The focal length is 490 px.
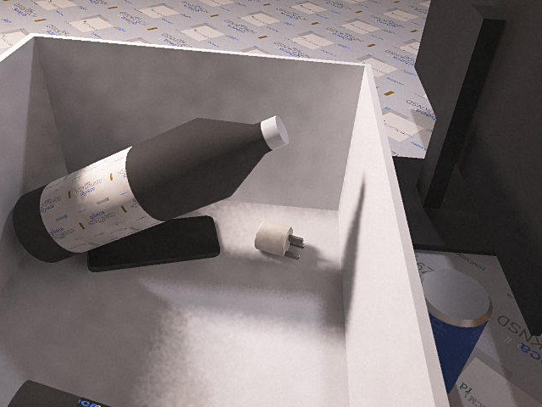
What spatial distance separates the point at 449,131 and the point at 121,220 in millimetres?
419

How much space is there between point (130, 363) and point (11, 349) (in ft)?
0.396

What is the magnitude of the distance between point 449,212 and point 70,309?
514 mm

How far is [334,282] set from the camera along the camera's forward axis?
1.925 ft

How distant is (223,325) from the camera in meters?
0.529

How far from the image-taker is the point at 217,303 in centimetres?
55.1

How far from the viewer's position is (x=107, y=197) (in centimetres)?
49.7

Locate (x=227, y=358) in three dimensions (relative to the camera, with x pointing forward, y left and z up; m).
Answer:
(0.497, 0.044, -0.158)

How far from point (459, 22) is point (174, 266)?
1.708 feet

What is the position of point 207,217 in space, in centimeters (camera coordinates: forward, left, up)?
(65.6, 8.6, -1.9)

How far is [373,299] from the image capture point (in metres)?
0.400

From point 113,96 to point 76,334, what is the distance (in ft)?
0.945

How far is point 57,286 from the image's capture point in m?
0.558

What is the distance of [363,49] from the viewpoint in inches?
47.94

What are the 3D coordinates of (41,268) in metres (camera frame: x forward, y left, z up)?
(0.578, 0.270, -0.076)

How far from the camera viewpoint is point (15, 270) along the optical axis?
22.56 inches

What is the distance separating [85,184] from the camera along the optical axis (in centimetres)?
50.9

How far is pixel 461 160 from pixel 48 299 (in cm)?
53.2
